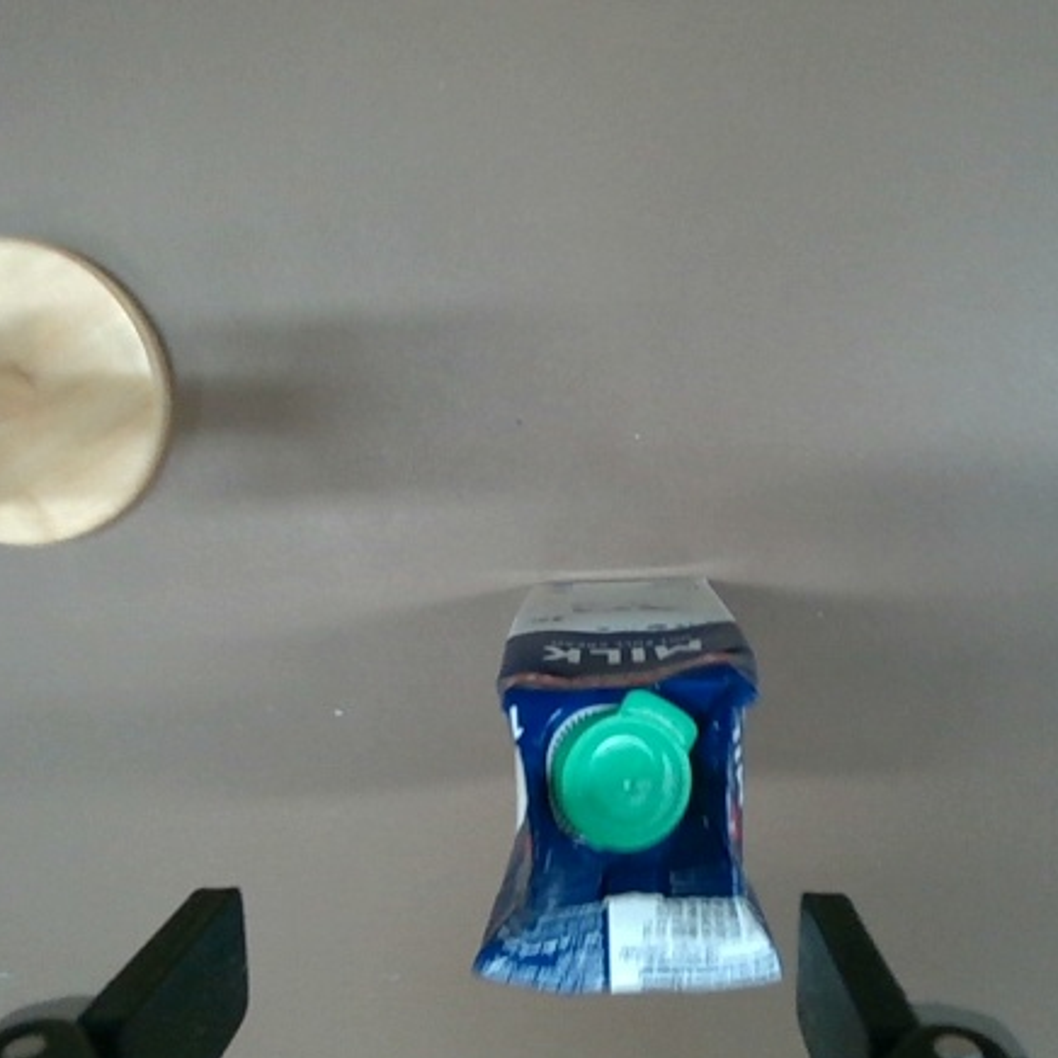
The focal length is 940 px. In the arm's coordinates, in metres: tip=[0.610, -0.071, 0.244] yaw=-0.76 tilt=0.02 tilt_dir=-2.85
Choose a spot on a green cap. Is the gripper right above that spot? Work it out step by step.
Green cap: pixel (617, 763)
Spot straight below the gripper: (536, 850)
Gap right in the picture ≈ 0.018 m
Gap up in the picture ≈ 0.020 m
Picture right, in the arm's axes = (cos(yaw), sin(yaw)) = (cos(-0.76), sin(-0.76)) = (0.725, -0.689)
Picture up, in the arm's axes = (-sin(yaw), cos(yaw)) = (0.689, 0.725)
Move = gap right · picture right + gap up · picture up = 0.018 · (0.725, -0.689) + 0.020 · (0.689, 0.725) = (0.027, 0.002) m
Target = tip + move = (0.610, -0.071) + (0.027, 0.002) = (0.637, -0.069) m
Distance to move = √(0.027² + 0.002²) = 0.027 m
Lined up (within 0.02 m)? 0.027 ≥ 0.02, so no
